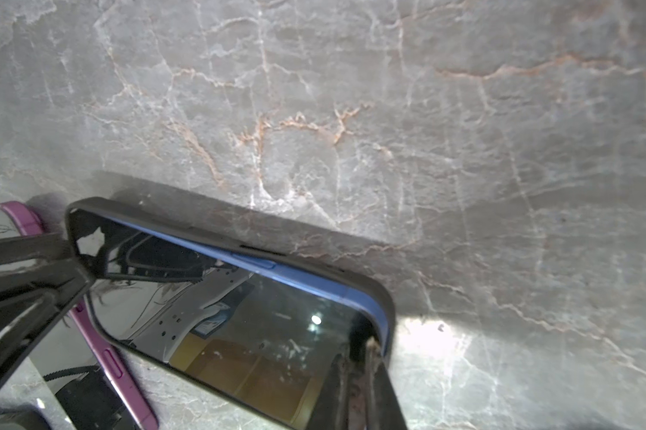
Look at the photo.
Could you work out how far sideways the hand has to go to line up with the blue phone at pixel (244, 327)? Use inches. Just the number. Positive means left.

1.8

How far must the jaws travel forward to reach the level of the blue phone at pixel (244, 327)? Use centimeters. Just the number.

2.6

